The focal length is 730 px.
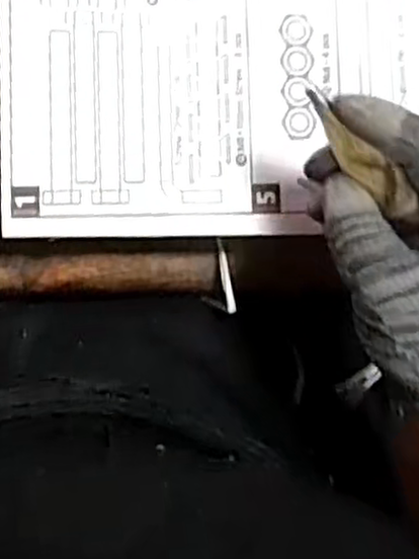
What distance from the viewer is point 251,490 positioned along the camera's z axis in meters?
0.38

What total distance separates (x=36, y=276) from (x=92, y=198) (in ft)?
0.21

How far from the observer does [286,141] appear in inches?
15.05

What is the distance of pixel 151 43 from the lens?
0.36 metres

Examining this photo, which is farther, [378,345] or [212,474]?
[212,474]

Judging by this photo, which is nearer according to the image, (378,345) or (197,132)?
(378,345)

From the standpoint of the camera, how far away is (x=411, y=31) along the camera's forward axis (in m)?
0.39

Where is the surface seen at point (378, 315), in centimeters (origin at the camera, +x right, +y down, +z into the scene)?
(6.5, 1.2, 31.3)

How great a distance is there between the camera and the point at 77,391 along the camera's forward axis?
0.38m

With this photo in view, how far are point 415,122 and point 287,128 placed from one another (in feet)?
0.32

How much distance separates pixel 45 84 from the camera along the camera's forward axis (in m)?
0.34

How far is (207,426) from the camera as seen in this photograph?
1.294ft

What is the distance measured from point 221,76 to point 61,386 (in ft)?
0.58

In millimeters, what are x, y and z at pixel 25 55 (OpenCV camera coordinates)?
(-89, -109, 339)

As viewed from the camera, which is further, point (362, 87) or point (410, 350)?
point (362, 87)

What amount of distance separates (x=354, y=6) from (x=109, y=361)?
227 millimetres

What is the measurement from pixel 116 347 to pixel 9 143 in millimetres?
127

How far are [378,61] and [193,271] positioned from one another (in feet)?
0.48

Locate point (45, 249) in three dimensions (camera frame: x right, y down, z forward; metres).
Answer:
(-0.088, -0.016, 0.388)

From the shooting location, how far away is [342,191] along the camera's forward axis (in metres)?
0.32

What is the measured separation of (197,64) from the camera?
1.198ft
